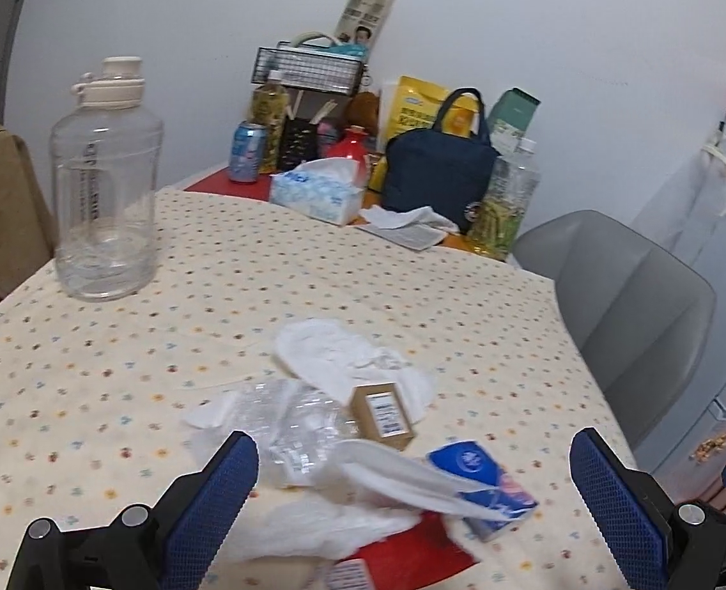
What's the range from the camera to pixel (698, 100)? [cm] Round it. It's about 81 centimeters away.
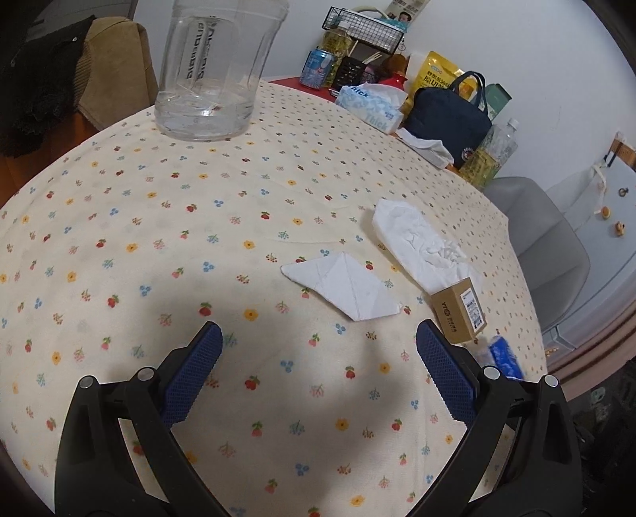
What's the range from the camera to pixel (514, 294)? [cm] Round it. It's about 28 centimeters away.
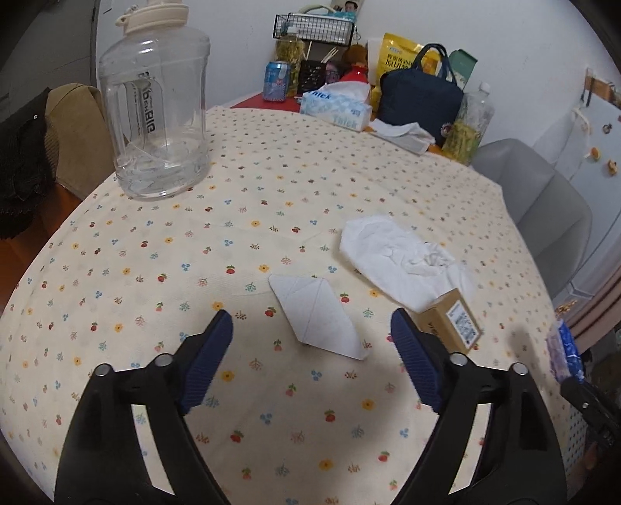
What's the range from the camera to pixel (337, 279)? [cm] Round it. It's about 19 centimeters away.
